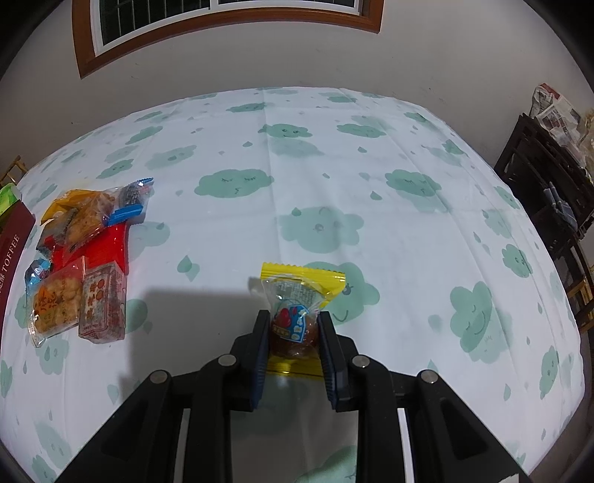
- Depth of the spot at pixel (477, 305) from the viewer? Report lengths in cm. Round it.
- Depth: 14 centimeters.
- If I'm looking through this camera, how far away is the spot at pixel (312, 301)? Report lengths in cm. Round it.
- The spot at pixel (312, 301) sits about 11 centimeters away.
- So how far away from us is the spot at pixel (349, 275) in this picture? Report lengths in cm. Round it.
- The spot at pixel (349, 275) sits about 15 centimeters away.
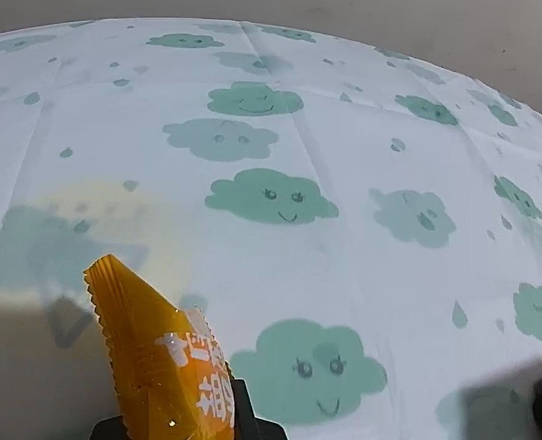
- Depth of the spot at pixel (226, 345) from the viewer? Report lengths in cm. Round it.
- Depth: 14 centimeters.
- If I'm looking through this camera, how far away is the spot at pixel (167, 96)? Report lengths in cm. Round it.
- The spot at pixel (167, 96) sits about 25 centimeters away.
- So how far away from us is the spot at pixel (138, 336) in this picture? Report lengths in cm. Round it.
- The spot at pixel (138, 336) sits about 8 centimeters away.
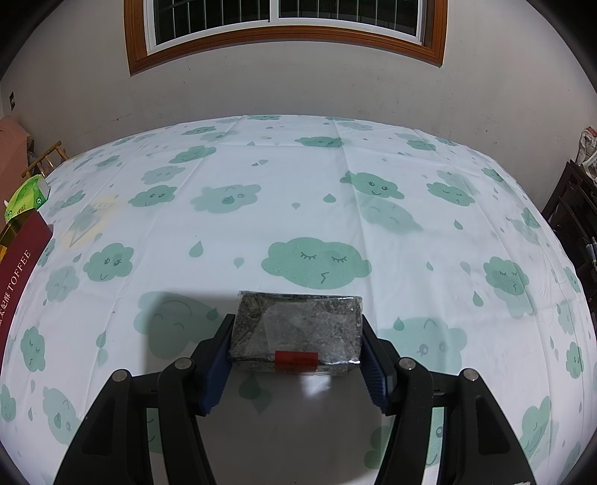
- Depth of the spot at pixel (446, 292) from the viewer? Report lengths in cm. Round it.
- Depth: 14 centimeters.
- If I'm looking through this camera, how far away is the spot at pixel (225, 206)? Report lengths in cm. Round it.
- The spot at pixel (225, 206) sits about 19 centimeters away.
- So how far away from us is the spot at pixel (422, 151) in this picture? Report lengths in cm. Round it.
- The spot at pixel (422, 151) sits about 30 centimeters away.
